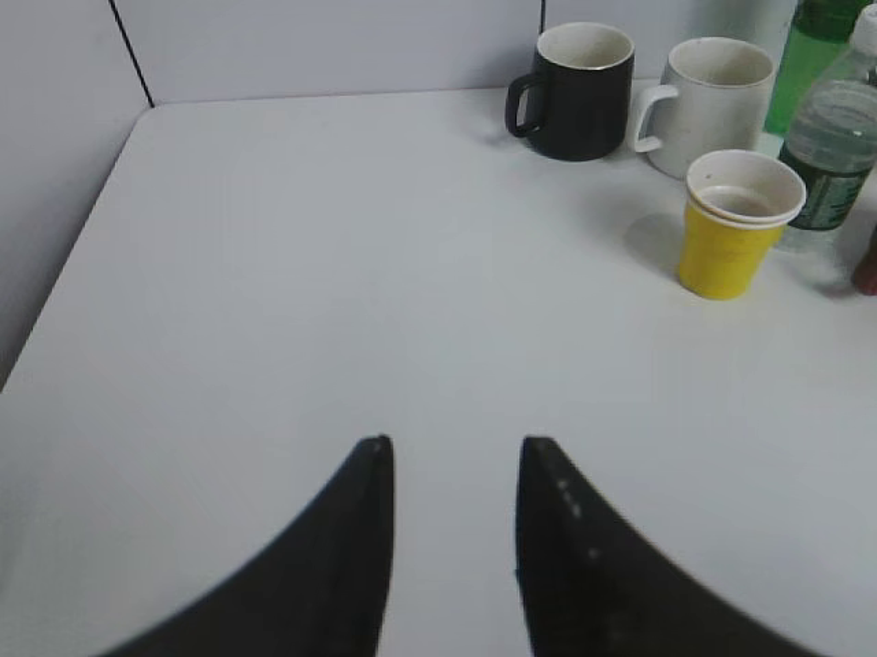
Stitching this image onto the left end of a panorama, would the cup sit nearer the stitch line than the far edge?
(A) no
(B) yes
(B) yes
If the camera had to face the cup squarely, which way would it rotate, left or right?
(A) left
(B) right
(B) right
